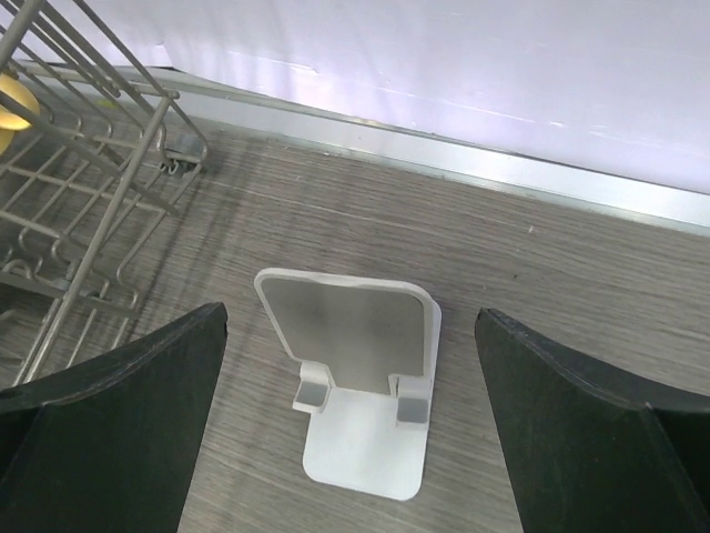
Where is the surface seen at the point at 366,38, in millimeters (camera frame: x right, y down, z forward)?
(6, -148, 280)

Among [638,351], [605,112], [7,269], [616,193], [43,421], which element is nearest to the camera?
[43,421]

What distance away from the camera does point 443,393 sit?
0.244 m

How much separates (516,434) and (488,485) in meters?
0.136

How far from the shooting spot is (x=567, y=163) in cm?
29.5

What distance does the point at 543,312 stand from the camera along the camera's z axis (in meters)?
0.247

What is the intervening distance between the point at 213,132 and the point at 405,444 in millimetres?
261

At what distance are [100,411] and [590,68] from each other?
26.9 cm

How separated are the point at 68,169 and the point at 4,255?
0.261 ft

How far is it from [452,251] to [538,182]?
0.270 feet

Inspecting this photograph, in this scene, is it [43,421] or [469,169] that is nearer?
[43,421]

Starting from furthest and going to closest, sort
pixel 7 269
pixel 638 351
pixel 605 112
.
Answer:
pixel 7 269 → pixel 605 112 → pixel 638 351

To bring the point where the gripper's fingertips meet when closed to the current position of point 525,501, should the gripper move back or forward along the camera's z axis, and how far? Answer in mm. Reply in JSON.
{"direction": "back", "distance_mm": 43}

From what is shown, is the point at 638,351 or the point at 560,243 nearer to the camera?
the point at 638,351

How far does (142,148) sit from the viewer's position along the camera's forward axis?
0.216 m

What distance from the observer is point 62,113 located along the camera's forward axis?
341 millimetres

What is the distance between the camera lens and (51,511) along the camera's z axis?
2.71 inches

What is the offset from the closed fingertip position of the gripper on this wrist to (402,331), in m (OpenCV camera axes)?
(0.020, 0.006, 0.012)

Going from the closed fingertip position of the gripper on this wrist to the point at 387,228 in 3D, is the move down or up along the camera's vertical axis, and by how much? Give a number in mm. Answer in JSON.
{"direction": "up", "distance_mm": 42}

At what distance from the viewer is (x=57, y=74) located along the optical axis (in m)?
0.290

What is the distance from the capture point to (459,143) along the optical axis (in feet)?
1.029

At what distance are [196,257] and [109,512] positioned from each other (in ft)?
0.773

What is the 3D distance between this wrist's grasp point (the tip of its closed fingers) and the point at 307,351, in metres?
0.051

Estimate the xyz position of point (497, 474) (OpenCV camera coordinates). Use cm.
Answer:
(7.4, 10.9, 22.7)

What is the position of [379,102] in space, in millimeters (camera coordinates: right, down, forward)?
(17, -120, 318)

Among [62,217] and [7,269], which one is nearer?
[7,269]

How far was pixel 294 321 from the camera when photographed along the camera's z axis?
0.569 feet
